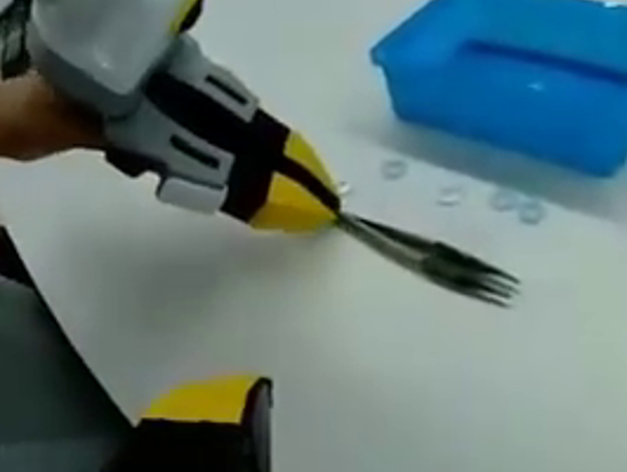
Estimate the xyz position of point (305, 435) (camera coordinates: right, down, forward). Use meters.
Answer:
(-0.009, 0.089, 0.212)

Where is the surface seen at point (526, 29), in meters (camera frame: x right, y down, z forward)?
(0.150, -0.149, 0.311)

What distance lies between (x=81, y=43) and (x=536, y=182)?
237 mm

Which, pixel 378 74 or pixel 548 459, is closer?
pixel 548 459

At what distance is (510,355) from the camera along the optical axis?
20.2 cm

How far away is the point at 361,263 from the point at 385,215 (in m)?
0.033

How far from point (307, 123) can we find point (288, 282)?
134 millimetres

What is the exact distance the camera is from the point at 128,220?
1.139ft

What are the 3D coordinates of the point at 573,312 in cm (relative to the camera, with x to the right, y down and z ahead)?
(11.4, 3.9, 20.2)

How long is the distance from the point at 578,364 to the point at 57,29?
0.248m

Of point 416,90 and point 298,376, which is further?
point 416,90

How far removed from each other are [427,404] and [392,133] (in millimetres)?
182

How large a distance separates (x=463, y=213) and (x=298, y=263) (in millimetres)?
94

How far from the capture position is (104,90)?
0.178 metres

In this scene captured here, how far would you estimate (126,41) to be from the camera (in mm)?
172

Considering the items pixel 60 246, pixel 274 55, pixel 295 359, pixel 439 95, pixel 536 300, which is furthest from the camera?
pixel 274 55

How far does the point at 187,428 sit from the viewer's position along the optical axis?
0.096 metres

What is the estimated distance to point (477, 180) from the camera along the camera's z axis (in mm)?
270

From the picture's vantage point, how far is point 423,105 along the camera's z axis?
29.4cm

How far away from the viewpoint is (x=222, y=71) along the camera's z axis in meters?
0.261

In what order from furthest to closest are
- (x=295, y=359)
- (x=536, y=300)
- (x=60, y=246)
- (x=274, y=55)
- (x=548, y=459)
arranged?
(x=274, y=55), (x=60, y=246), (x=295, y=359), (x=536, y=300), (x=548, y=459)

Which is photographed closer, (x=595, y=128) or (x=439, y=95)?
(x=595, y=128)

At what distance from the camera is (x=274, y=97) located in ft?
1.275
